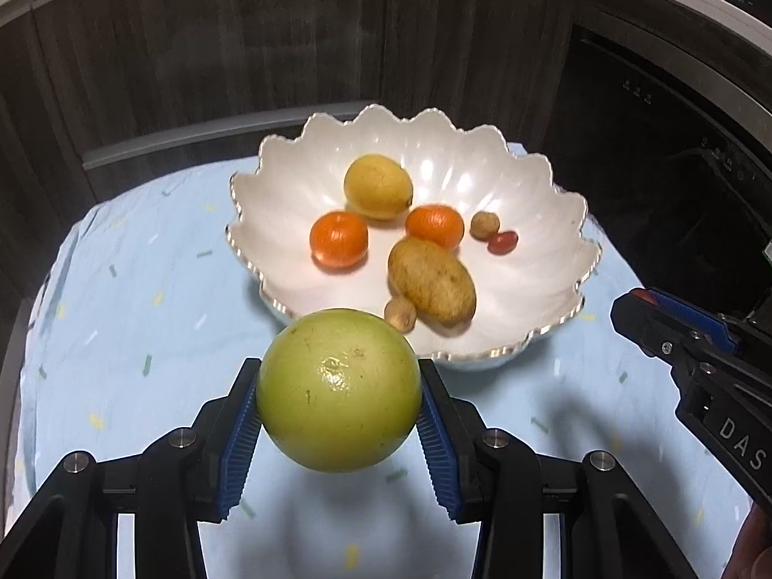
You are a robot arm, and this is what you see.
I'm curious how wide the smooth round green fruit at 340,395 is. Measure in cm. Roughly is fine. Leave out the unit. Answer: 4
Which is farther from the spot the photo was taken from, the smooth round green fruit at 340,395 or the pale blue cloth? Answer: pale blue cloth
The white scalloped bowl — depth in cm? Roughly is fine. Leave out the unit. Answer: 26
